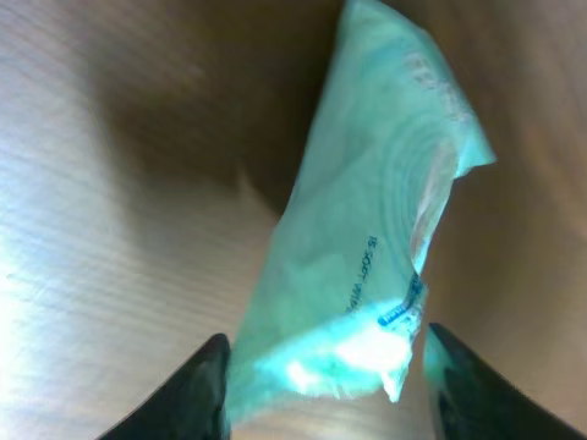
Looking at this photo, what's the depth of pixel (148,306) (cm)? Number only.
13.7
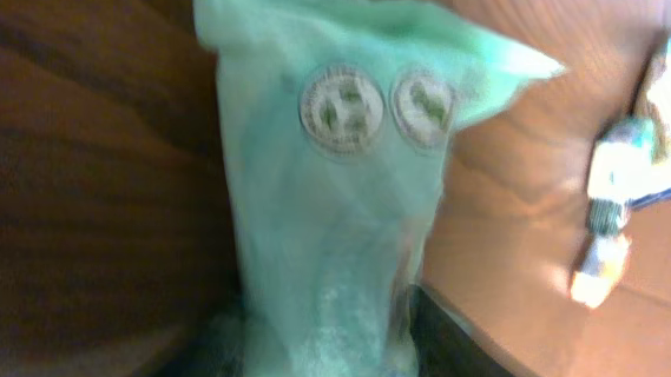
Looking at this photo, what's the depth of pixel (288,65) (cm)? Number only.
7.6
